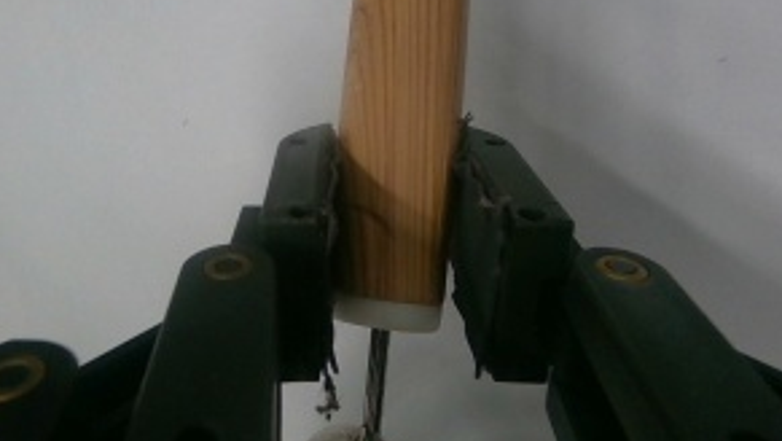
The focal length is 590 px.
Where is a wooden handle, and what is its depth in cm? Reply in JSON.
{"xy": [401, 95], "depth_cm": 9.7}
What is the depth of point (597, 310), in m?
0.064
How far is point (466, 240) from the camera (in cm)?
8.9
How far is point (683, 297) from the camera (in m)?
0.066
